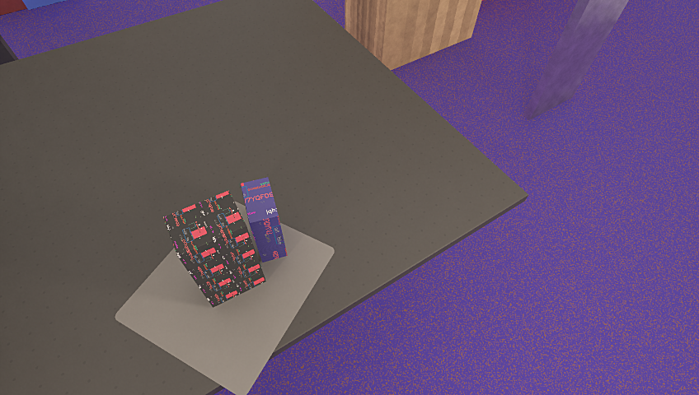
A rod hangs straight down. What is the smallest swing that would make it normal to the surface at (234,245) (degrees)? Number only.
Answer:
90
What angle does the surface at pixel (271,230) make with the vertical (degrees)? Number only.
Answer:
0
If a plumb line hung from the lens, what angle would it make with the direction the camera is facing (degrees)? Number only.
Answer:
36
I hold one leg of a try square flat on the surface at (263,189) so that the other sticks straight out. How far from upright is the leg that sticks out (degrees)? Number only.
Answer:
0
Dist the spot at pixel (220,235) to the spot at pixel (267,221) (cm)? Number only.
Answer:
11
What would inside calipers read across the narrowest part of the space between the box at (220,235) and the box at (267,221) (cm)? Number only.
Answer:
1
